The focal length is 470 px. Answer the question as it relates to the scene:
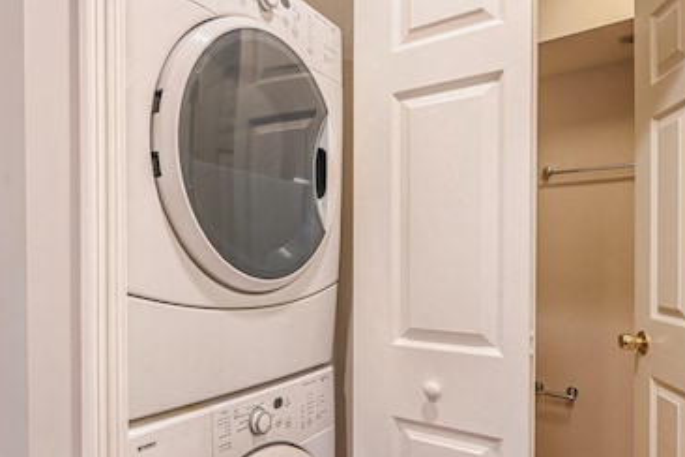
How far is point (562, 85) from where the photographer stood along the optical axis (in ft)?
8.64

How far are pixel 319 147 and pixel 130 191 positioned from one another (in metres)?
0.57

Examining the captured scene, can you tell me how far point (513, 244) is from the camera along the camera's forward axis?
110cm

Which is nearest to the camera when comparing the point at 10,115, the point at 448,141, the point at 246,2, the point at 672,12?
the point at 10,115

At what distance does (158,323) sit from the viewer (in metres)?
0.74

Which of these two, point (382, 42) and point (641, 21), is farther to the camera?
point (641, 21)

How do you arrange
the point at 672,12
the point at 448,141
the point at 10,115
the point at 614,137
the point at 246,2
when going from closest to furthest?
the point at 10,115 < the point at 246,2 < the point at 448,141 < the point at 672,12 < the point at 614,137

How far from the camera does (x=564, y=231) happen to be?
2612 millimetres

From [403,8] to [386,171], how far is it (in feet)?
1.32

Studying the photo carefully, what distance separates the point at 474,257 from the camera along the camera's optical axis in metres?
1.14

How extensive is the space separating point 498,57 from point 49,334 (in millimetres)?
1048

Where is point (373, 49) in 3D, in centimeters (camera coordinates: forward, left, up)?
(129, -6, 46)

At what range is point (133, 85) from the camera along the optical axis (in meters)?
0.72

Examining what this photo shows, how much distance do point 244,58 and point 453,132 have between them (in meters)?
0.52

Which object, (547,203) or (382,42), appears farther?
(547,203)

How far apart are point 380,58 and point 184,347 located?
2.90 ft

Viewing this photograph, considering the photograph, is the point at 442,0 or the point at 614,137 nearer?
the point at 442,0

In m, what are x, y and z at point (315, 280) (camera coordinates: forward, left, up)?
(1.16, 0.08, -0.13)

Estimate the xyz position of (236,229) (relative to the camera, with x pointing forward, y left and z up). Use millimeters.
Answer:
(902, 212, -4)

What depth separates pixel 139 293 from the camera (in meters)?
0.71

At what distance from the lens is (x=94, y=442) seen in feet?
1.90

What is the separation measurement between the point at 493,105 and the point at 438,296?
45cm

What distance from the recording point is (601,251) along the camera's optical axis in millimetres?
2520
